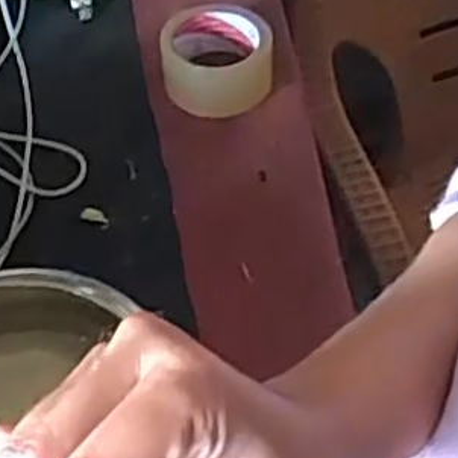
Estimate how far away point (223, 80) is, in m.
0.85
